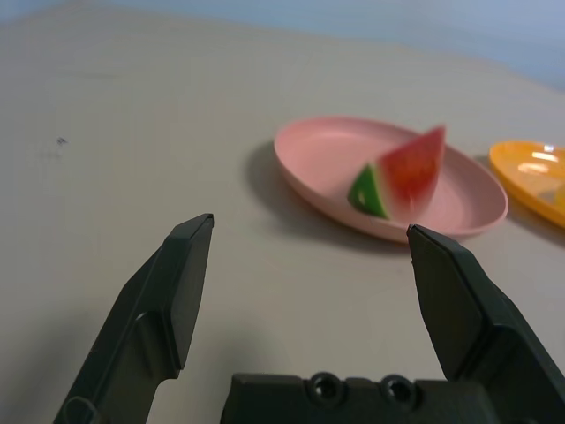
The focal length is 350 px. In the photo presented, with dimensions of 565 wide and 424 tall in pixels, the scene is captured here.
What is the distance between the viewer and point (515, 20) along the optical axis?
2.496 ft

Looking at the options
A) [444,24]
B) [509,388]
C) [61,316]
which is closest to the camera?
[509,388]

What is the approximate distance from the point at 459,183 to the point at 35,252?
0.326m

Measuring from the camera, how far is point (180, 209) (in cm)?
24.2

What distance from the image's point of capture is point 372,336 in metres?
0.179

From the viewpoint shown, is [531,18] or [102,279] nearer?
[102,279]

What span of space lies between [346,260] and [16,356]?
177 mm

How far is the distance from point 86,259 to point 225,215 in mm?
90

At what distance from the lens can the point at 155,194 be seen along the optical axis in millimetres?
251

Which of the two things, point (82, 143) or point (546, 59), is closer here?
point (82, 143)

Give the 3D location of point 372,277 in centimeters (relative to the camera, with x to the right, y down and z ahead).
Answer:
(5.6, 3.9, 21.5)

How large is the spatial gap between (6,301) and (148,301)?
0.138 m

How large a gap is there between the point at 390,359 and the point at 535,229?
0.194 meters

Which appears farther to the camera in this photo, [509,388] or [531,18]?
[531,18]

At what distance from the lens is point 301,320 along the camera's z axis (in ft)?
0.600

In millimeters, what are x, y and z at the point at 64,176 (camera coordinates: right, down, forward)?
(-159, -28, 253)

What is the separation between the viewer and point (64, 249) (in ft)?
0.657

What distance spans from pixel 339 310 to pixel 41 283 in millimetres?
158

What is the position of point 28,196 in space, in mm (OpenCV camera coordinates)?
(-170, -12, 232)

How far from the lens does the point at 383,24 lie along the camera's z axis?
731 millimetres

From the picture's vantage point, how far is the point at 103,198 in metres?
0.241

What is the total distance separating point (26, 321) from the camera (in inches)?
6.40

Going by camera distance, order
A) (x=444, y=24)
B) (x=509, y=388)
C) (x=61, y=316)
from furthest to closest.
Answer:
(x=444, y=24)
(x=61, y=316)
(x=509, y=388)
